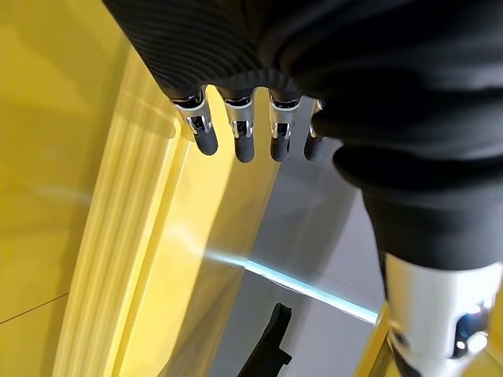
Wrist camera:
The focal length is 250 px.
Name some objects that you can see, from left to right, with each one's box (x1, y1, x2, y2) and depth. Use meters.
- black plastic part: [194, 127, 218, 156], 0.149 m
- black plastic part: [234, 134, 255, 163], 0.170 m
- black plastic part: [270, 134, 290, 162], 0.167 m
- black plastic part: [304, 133, 324, 161], 0.162 m

